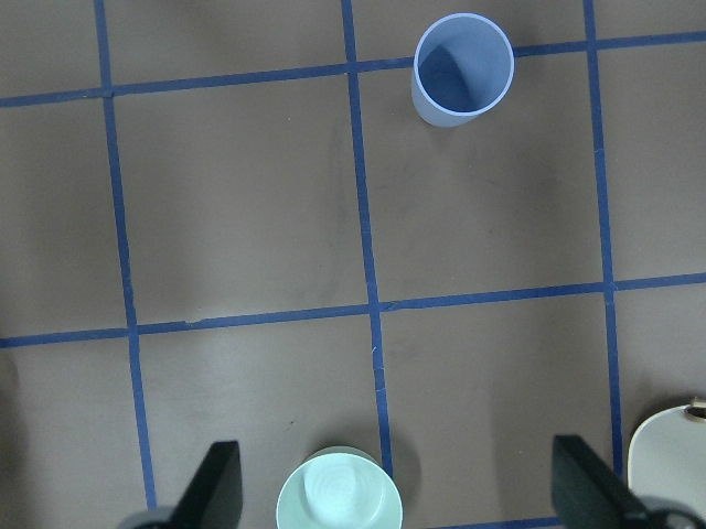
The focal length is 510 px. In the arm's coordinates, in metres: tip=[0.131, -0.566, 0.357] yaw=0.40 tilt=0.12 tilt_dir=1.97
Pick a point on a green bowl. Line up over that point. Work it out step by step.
Green bowl: pixel (340, 495)
Spot straight below the gripper: (369, 326)
Offset right in the image ≈ -0.034 m
Offset up in the image ≈ -0.173 m
Image right, in the arm's axes = (cos(yaw), sin(yaw)) = (cos(0.40), sin(0.40)) = (0.921, 0.389)
Image up, in the arm's axes = (-sin(yaw), cos(yaw)) = (-0.389, 0.921)
Move = offset right × image right + offset up × image up = -0.034 × (0.921, 0.389) + (-0.173) × (-0.389, 0.921) = (0.036, -0.173) m
New position = tip + move = (0.131, -0.566) + (0.036, -0.173) = (0.167, -0.739) m
Length of the move = √(0.036² + (-0.173)²) = 0.177 m
Lined up already (within 0.02 m)? 0.177 ≥ 0.02, so no
